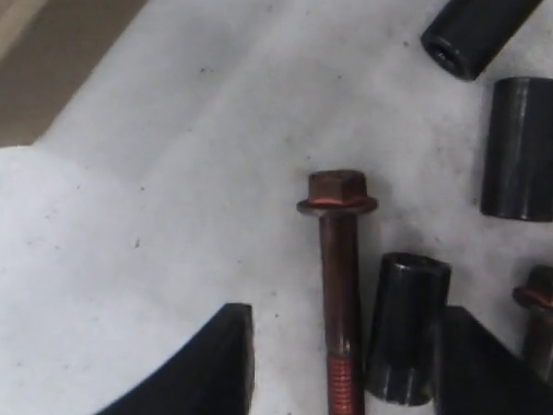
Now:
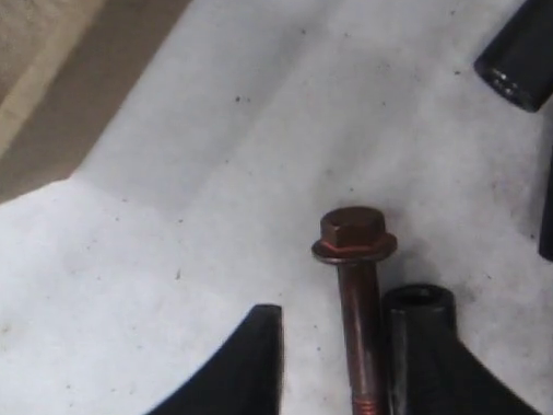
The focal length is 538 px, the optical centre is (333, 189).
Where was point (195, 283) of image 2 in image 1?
[155, 251]
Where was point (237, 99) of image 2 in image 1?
[202, 70]
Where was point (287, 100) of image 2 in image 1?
[250, 71]
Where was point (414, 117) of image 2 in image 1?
[368, 89]
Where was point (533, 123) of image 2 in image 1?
[473, 92]
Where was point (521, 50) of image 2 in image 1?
[461, 20]
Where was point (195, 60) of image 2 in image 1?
[161, 33]
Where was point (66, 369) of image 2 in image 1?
[17, 344]
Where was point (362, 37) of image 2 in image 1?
[319, 15]
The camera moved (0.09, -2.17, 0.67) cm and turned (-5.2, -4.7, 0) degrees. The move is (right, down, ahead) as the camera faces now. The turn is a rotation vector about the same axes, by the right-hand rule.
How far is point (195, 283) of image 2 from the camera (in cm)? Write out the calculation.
Match in image 1: (155, 251)
Lens distortion: small
With the camera's turn undone = (155, 251) rotated by (5.2, 4.7, 0) degrees = (204, 201)
Disparity in y = 201 − 283 = -82 px
Pixels from centre = 201 − 189 = 12 px
Depth = (focal length × move down − pixels from centre × move ahead) / disparity = (538 × (-2.17) − 12 × 0.67) / (-82) = (-1167.46 − 8.04) / (-82) = -1175.5 / (-82) = 14.3 cm
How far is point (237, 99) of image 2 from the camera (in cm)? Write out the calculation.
Match in image 1: (202, 70)
Lens distortion: small
With the camera's turn undone = (202, 70) rotated by (5.2, 4.7, 0) degrees = (245, 20)
Disparity in y = 20 − 99 = -79 px
Pixels from centre = 20 − 189 = -169 px
Depth = (focal length × move down − pixels from centre × move ahead) / disparity = (538 × (-2.17) − (-169) × 0.67) / (-79) = (-1167.46 − (-113.23)) / (-79) = -1054.23 / (-79) = 13.3 cm
